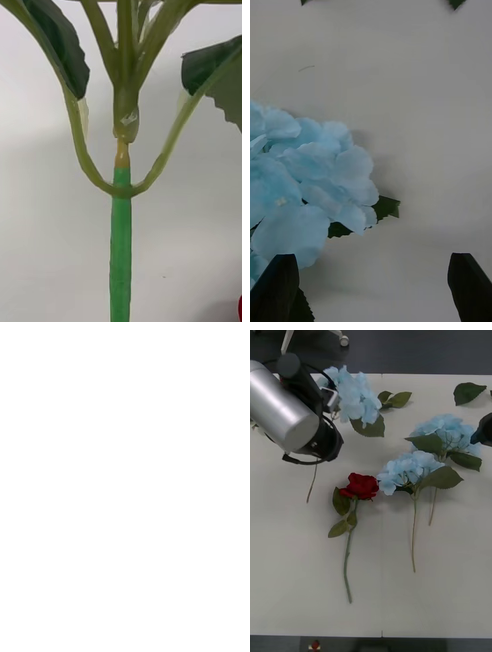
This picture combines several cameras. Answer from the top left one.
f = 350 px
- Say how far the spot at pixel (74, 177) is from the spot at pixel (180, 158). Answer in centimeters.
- 6.5 cm.
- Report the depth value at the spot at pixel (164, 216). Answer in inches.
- 8.2 in.
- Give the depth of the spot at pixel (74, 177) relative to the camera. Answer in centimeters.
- 20.9 cm.
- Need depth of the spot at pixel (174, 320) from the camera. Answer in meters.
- 0.204 m.
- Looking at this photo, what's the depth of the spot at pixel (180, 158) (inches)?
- 8.3 in.
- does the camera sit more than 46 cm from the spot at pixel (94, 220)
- No.
